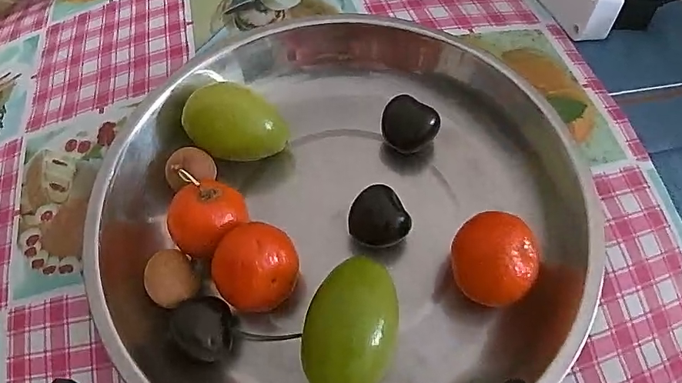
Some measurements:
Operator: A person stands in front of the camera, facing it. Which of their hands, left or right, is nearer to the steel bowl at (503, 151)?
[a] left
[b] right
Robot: a
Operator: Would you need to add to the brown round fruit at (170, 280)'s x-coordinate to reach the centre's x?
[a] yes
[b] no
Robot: a
